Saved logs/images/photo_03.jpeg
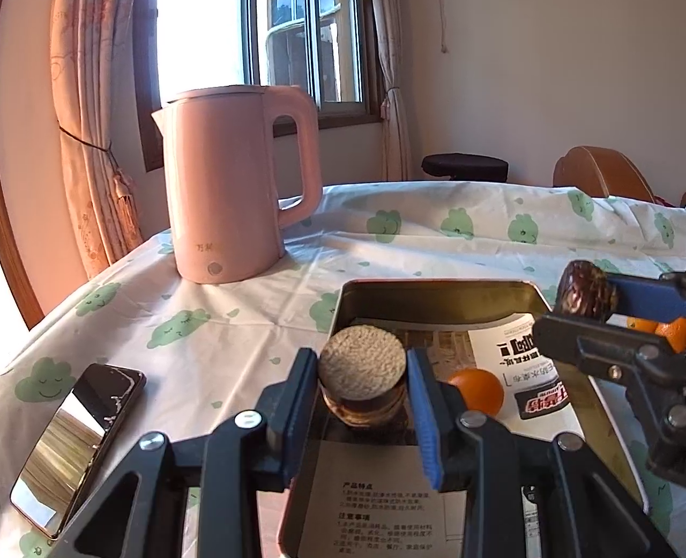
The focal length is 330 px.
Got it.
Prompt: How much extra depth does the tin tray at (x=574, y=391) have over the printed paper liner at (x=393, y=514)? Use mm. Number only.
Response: 21

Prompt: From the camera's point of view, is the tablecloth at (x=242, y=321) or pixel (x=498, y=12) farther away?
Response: pixel (x=498, y=12)

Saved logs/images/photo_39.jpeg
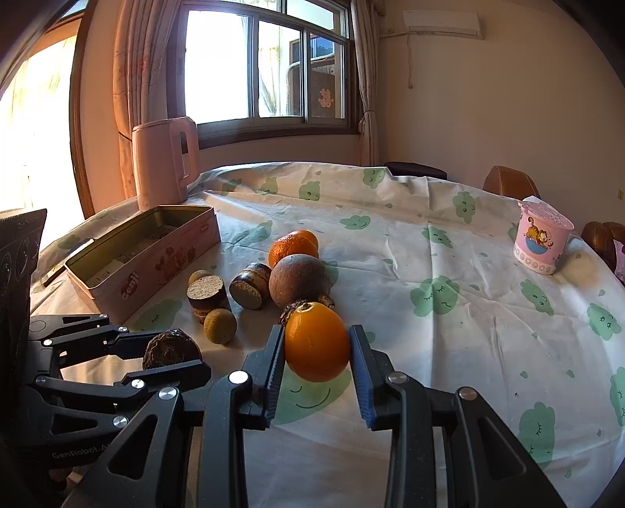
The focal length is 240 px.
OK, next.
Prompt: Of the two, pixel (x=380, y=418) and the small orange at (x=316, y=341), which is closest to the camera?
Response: pixel (x=380, y=418)

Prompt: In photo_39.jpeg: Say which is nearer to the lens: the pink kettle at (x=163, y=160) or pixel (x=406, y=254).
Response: pixel (x=406, y=254)

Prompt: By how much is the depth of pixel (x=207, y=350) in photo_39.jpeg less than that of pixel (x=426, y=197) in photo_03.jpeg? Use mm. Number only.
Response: 263

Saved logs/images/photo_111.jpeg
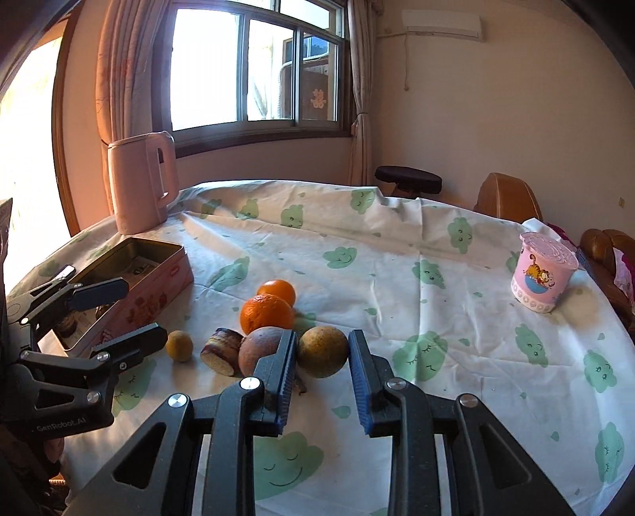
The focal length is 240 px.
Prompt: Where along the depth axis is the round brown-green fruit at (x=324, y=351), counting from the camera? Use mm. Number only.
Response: 107

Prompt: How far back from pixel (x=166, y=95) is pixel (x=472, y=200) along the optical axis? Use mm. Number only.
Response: 1150

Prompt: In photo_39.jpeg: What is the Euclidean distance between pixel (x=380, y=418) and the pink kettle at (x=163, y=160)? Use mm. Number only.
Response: 587

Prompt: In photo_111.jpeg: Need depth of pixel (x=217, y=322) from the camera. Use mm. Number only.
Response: 228

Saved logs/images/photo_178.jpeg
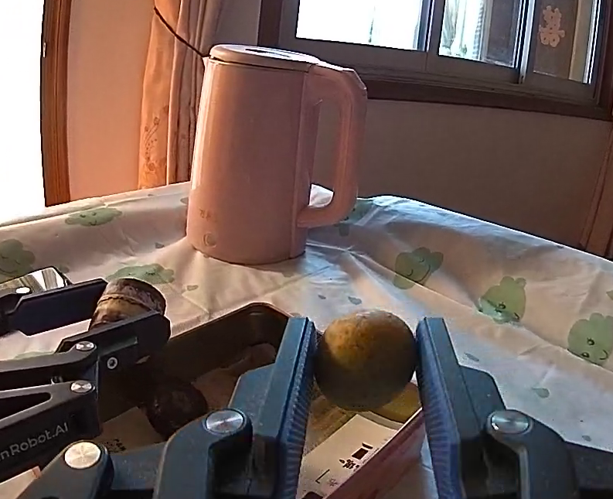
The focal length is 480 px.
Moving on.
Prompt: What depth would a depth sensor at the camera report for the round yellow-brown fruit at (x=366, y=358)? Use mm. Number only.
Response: 109

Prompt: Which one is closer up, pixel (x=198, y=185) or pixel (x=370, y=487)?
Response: pixel (x=370, y=487)

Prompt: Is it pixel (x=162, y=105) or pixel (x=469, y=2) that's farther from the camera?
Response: pixel (x=469, y=2)

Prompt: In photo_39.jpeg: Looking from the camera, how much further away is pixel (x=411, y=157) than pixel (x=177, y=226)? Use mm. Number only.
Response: 1833

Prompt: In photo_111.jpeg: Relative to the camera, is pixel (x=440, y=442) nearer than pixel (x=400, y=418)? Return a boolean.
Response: False

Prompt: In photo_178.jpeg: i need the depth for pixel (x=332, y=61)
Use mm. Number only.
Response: 1296

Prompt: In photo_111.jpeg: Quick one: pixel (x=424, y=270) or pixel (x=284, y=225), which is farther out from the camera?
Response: pixel (x=284, y=225)

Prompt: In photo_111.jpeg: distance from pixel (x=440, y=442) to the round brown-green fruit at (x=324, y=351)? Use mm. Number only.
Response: 105

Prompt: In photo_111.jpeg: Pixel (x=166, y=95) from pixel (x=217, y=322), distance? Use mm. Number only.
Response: 1301

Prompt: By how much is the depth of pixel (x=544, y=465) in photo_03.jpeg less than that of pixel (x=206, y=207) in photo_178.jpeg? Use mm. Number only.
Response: 433

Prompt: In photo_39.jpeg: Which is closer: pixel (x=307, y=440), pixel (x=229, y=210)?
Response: pixel (x=307, y=440)

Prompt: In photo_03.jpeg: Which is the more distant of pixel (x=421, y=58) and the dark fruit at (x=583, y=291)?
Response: pixel (x=421, y=58)

